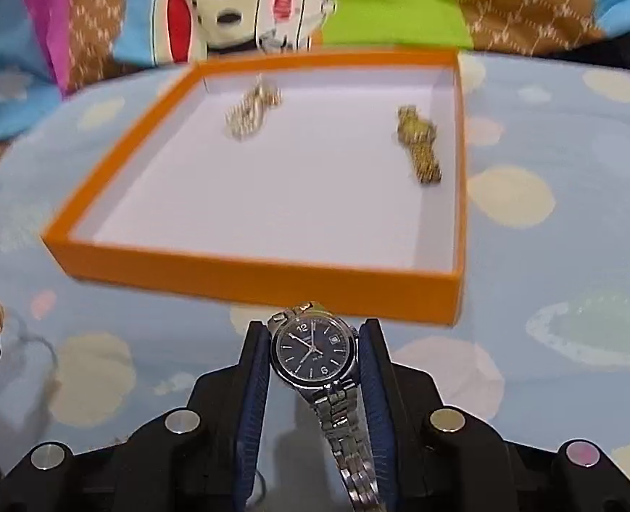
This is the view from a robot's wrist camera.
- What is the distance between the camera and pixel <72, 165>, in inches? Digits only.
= 12.7
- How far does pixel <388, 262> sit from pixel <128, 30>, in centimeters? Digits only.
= 47.0
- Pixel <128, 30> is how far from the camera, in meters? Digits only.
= 0.471
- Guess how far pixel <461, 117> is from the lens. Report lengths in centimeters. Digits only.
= 23.4
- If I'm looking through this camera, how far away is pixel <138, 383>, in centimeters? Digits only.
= 17.9
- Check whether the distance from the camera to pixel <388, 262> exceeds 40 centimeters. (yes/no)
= no
